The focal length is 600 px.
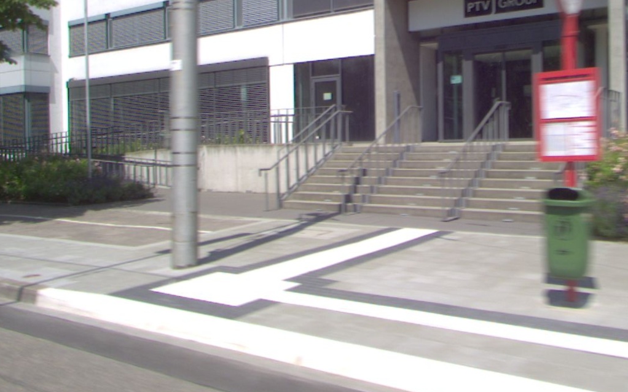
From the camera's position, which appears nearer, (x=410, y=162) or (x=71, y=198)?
(x=410, y=162)

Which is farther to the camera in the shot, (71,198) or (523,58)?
(523,58)

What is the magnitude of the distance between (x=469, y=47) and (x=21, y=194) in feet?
41.9

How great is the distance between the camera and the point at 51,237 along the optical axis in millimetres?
10805

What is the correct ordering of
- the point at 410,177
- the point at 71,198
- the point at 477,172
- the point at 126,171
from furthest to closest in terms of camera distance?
the point at 126,171 > the point at 71,198 > the point at 410,177 > the point at 477,172

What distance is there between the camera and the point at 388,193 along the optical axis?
12.1m

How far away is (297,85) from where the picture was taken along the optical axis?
21.6m

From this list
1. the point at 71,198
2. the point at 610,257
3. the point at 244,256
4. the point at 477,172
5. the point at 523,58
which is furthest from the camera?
the point at 523,58

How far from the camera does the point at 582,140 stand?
4.79m

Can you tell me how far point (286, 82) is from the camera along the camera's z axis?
21.7 metres

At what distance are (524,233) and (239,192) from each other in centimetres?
1009

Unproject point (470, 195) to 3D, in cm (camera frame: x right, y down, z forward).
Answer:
(291, 0, 1097)

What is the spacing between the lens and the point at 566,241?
183 inches

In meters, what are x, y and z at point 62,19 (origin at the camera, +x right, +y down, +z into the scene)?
(-12.07, -8.27, 30.36)

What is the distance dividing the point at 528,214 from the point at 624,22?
18.1 feet

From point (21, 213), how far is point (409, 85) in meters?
10.1

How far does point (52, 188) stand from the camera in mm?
16393

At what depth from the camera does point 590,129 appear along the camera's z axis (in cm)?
474

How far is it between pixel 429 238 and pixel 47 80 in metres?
26.2

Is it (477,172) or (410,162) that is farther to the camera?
(410,162)

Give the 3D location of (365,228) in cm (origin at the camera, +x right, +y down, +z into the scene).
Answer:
(88, 52, 1001)

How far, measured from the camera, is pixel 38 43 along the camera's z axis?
29595 millimetres

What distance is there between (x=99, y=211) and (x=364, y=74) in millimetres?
13863
